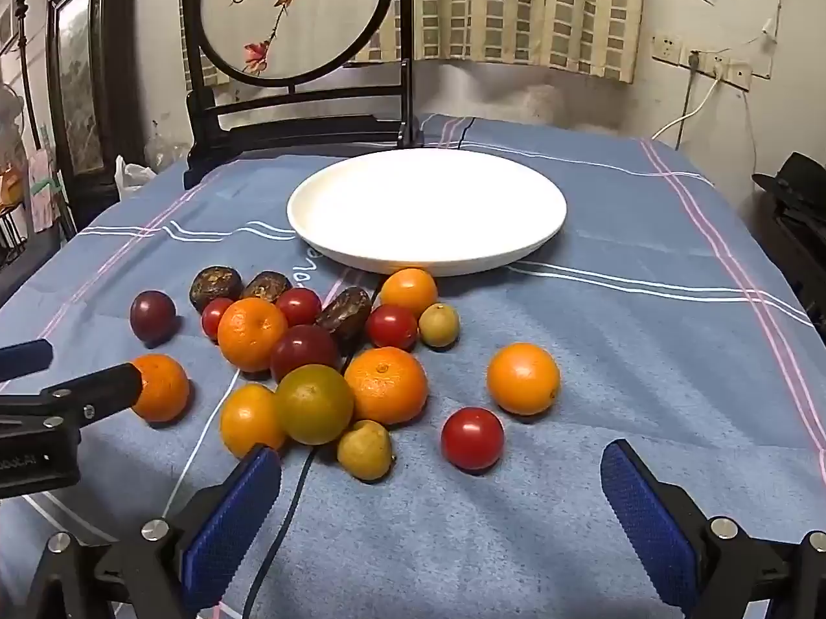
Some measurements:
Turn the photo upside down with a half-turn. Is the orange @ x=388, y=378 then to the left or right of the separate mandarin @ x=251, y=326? Left
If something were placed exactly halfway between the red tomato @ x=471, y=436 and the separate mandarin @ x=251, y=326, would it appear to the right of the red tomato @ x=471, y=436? No
